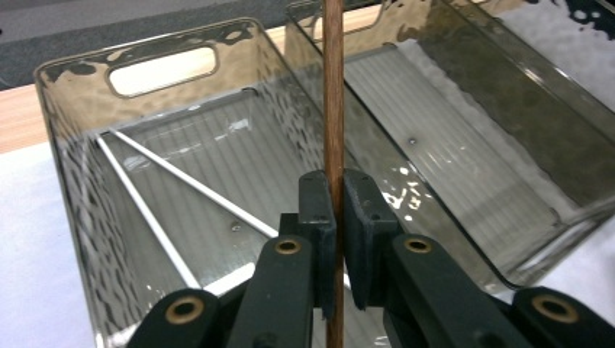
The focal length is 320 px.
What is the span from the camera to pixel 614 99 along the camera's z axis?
0.352 metres

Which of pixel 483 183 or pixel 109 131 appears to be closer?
pixel 109 131

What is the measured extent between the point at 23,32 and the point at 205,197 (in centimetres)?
159.2

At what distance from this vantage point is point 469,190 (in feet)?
0.921

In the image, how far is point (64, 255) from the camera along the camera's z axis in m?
0.214

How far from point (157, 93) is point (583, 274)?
38.4cm

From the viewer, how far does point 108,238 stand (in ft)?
0.629

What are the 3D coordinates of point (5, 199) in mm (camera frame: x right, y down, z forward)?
(-222, 18, 229)

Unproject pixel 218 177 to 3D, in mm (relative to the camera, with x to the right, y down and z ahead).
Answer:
(-73, 3, 259)

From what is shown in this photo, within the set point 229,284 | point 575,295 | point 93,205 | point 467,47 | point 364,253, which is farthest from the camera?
point 467,47

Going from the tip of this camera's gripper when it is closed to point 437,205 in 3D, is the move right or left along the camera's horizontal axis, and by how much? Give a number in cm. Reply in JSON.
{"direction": "right", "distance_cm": 6.7}

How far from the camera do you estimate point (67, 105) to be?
0.738ft

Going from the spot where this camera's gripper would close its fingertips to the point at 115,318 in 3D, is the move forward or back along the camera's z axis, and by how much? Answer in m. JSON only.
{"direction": "forward", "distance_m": 0.042}

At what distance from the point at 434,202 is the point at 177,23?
1542mm

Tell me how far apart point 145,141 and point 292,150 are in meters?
0.126

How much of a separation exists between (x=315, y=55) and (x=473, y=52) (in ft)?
0.547

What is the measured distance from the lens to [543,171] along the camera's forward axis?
0.283 m

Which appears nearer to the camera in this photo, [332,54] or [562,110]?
[332,54]

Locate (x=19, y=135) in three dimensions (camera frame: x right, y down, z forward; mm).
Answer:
(-238, -32, 258)

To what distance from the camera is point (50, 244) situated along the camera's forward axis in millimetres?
217

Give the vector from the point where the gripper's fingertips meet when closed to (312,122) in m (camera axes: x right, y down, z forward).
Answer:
(-0.006, -0.045, 0.112)

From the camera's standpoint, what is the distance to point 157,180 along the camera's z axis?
9.88 inches

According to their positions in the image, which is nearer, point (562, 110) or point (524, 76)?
point (562, 110)

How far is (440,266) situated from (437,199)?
13.3cm

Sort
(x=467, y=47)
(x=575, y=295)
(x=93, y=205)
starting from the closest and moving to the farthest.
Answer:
(x=93, y=205), (x=575, y=295), (x=467, y=47)

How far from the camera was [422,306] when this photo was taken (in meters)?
0.054

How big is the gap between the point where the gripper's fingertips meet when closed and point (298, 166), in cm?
16.1
